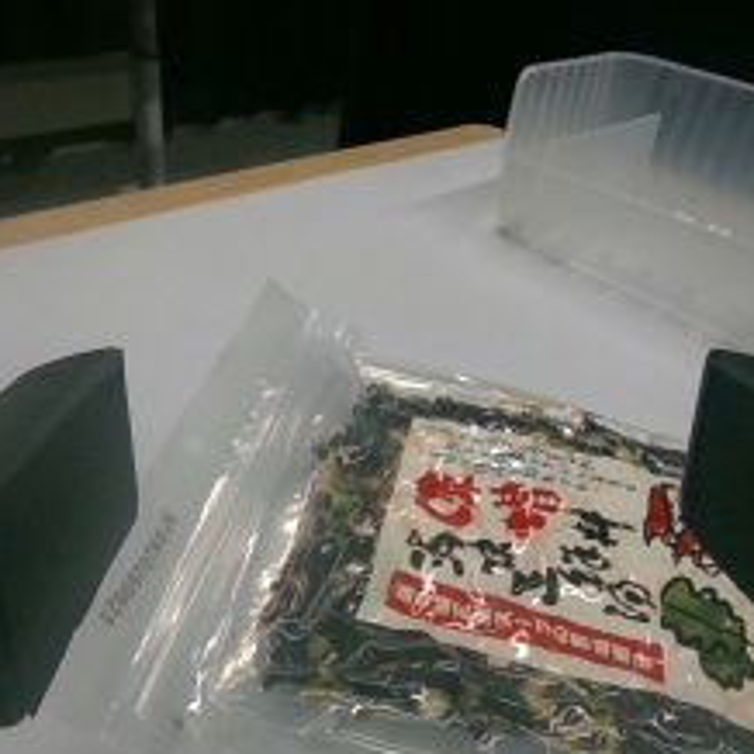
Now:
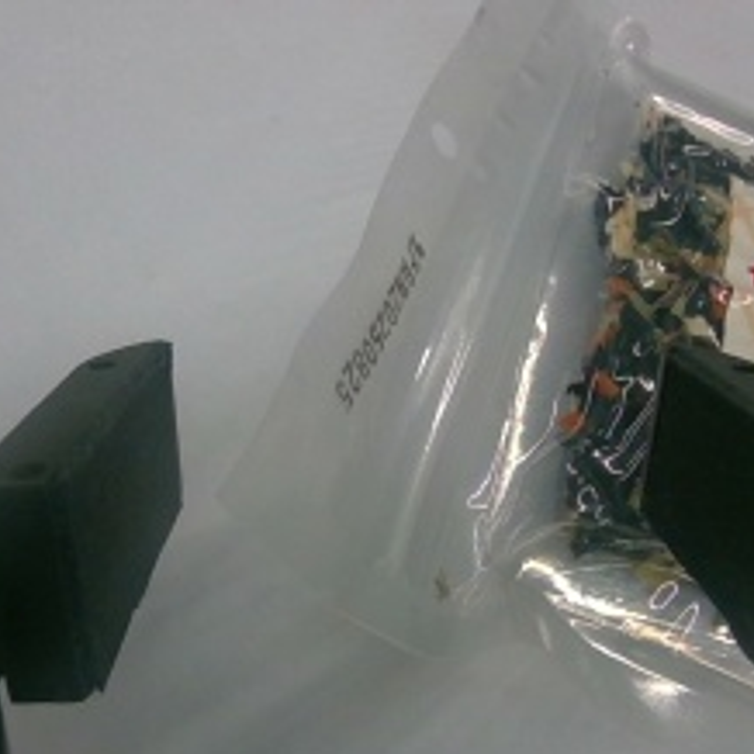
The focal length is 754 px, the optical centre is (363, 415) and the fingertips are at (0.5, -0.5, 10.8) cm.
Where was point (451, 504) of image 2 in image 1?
[185, 669]
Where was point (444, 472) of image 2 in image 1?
[181, 649]
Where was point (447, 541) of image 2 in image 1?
[182, 692]
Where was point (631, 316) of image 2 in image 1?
[322, 530]
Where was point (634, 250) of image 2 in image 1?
[332, 485]
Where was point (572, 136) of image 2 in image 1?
[295, 418]
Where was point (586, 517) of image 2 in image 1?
[274, 665]
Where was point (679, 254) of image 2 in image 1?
[361, 481]
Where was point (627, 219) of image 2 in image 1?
[329, 465]
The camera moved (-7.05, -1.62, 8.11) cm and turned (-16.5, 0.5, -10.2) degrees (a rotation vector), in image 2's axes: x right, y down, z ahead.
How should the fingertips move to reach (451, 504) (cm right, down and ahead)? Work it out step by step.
Same point in image 1: (185, 669)
Lens distortion: small
Corrected for the turn = (185, 669) rotated by (16.5, -0.5, 10.2) degrees = (165, 410)
Parallax in x = 165 − 451 = -286 px
Pixels from centre = 165 − 363 = -198 px
Depth = (focal length × move right − pixels from centre × move ahead) ÷ parallax = (754 × (-7.05) − (-198) × 8.11) ÷ (-286) = (-5315.7 − (-1605.78)) ÷ (-286) = -3709.92 ÷ (-286) = 13.0 cm
Right of the camera = (x − centre x) × depth ÷ focal length = (451 − 363) × 13.0 ÷ 754 = 1.5 cm
Down from the camera = (y − centre y) × depth ÷ focal length = (504 − 415) × 13.0 ÷ 754 = 1.5 cm
From the fingertips = (right, down, depth) − fingertips = (1.5, 1.5, 13.0) − (0.5, -0.5, 10.8) = (1.0, 2.0, 2.2) cm
Is that point where the fingertips would close? no
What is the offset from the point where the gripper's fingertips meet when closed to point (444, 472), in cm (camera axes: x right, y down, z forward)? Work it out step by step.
Same point in image 1: (181, 649)
Lens distortion: small
Corrected for the turn = (181, 649) rotated by (16.5, -0.5, 10.2) degrees = (163, 391)
Parallax in x = 163 − 444 = -281 px
Pixels from centre = 163 − 363 = -200 px
Depth = (focal length × move right − pixels from centre × move ahead) ÷ parallax = (754 × (-7.05) − (-200) × 8.11) ÷ (-281) = (-5315.7 − (-1622)) ÷ (-281) = -3693.7 ÷ (-281) = 13.1 cm
Right of the camera = (x − centre x) × depth ÷ focal length = (444 − 363) × 13.1 ÷ 754 = 1.4 cm
Down from the camera = (y − centre y) × depth ÷ focal length = (472 − 415) × 13.1 ÷ 754 = 1.0 cm
From the fingertips = (right, down, depth) − fingertips = (1.4, 1.0, 13.1) − (0.5, -0.5, 10.8) = (0.9, 1.5, 2.3) cm
Is that point where the fingertips would close? no
